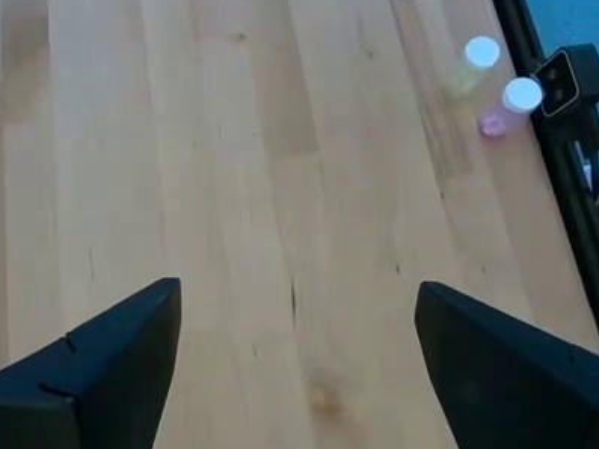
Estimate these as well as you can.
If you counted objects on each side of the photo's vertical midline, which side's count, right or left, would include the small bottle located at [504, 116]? right
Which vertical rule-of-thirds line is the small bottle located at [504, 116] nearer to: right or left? right
